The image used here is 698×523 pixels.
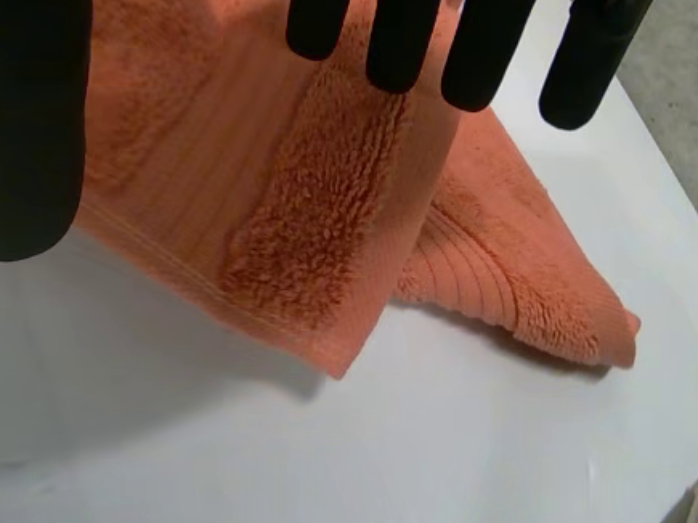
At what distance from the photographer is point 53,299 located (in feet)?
0.427

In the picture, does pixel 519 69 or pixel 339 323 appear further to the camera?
pixel 519 69

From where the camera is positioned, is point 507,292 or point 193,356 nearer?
point 193,356

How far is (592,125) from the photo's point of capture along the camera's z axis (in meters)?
0.436

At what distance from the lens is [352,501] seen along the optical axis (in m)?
0.162

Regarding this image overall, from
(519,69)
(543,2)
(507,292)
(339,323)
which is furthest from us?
(543,2)

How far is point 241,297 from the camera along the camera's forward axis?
0.488 ft

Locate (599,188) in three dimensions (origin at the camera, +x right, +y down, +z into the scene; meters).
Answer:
(0.151, -0.044, 0.386)

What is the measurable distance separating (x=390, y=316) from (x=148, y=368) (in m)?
0.084

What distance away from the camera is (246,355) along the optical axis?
0.158m

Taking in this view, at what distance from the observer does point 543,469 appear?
222mm

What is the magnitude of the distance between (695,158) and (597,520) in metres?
0.402

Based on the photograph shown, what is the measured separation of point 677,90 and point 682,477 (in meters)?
0.362

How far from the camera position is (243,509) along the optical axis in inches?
5.55

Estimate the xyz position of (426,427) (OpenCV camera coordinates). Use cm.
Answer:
(2.3, 4.9, 19.1)

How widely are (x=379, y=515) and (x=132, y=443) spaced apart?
0.227 feet

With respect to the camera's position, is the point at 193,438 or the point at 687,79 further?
the point at 687,79

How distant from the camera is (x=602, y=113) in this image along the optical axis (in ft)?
1.541

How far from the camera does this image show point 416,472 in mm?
181

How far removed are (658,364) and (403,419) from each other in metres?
0.202

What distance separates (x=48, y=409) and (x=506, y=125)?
26.8 centimetres

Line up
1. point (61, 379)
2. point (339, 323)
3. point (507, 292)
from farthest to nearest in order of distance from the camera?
point (507, 292), point (339, 323), point (61, 379)

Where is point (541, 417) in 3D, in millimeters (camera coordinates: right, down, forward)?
(69, 56, 234)
